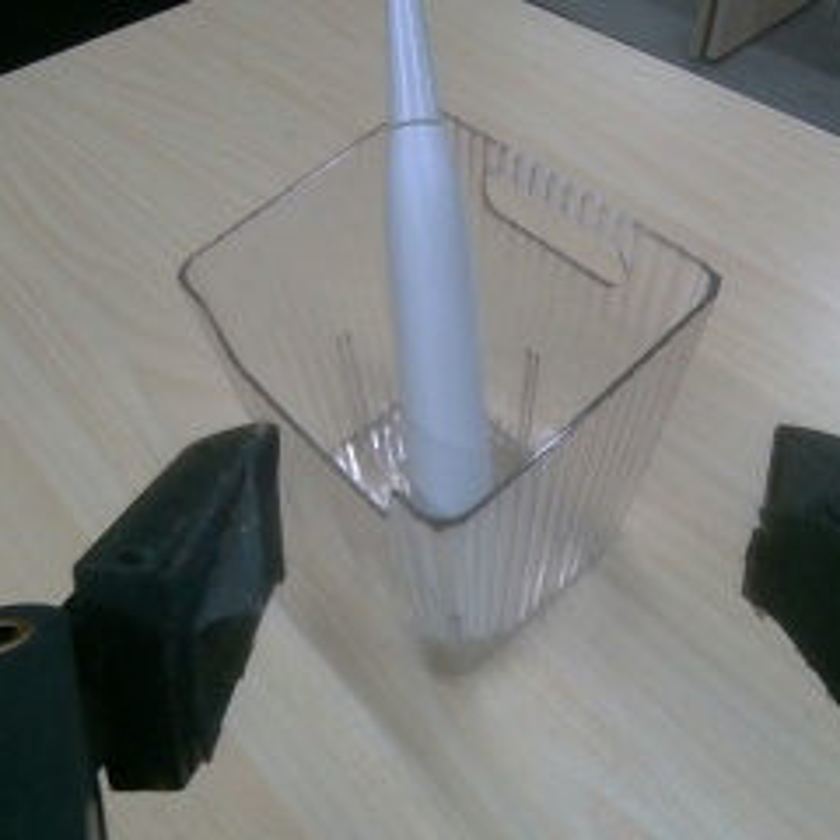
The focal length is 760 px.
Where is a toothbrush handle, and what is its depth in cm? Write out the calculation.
Pixel: (439, 351)
Opposite edges: (391, 263), (471, 256)
Size in pixels = √((471 − 391)² + (263 − 256)²) = 80 px
Real size ≈ 2.3 cm
Depth = focal length × real size / size in pixels = 760 × 2.3 / 80 = 21.8 cm
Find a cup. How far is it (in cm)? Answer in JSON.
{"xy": [586, 351], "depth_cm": 22.9}
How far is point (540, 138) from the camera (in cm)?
41.1
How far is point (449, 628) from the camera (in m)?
0.204
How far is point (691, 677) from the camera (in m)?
0.236
